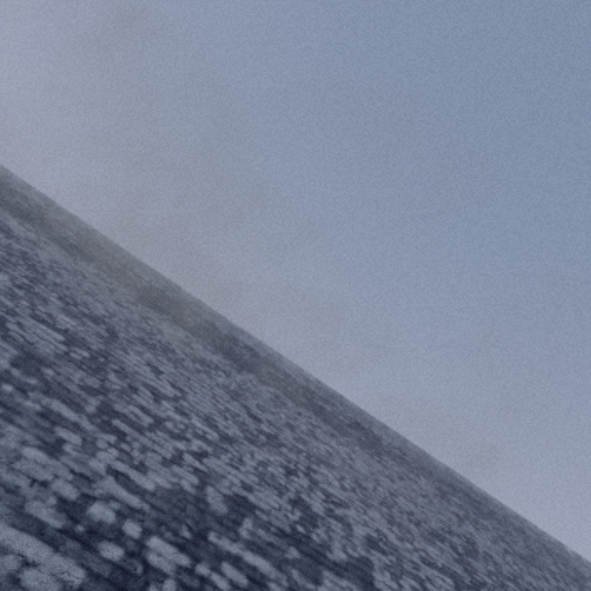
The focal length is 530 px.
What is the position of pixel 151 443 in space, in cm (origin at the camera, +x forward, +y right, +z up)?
(729, -188, -192)

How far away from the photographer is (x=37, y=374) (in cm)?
709

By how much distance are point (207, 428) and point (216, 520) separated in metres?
1.82

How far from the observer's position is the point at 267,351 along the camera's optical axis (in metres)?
12.1

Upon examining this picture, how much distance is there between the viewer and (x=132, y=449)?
22.8ft

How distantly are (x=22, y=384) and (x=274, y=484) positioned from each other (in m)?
3.76

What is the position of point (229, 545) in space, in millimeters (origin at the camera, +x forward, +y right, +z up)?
(6554, -754, -2899)

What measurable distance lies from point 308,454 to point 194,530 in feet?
11.4

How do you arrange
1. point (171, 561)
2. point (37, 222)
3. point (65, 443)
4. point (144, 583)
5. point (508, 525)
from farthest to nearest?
1. point (508, 525)
2. point (37, 222)
3. point (65, 443)
4. point (171, 561)
5. point (144, 583)

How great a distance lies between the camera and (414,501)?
10606mm

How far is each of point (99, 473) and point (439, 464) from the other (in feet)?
28.5

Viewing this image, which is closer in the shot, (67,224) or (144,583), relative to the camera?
(144,583)

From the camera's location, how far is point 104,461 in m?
6.48

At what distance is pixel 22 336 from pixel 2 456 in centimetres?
232

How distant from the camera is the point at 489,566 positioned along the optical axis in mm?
10147

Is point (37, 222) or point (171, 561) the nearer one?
point (171, 561)

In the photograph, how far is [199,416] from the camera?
8.56m

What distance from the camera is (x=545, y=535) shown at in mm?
12997

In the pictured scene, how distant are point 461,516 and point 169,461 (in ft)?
23.0

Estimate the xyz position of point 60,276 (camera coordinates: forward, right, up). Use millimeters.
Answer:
(9719, -4161, 372)

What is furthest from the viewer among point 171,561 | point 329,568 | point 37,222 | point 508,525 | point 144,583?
point 508,525

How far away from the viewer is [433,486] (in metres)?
11.8

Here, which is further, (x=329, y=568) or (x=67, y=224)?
(x=67, y=224)
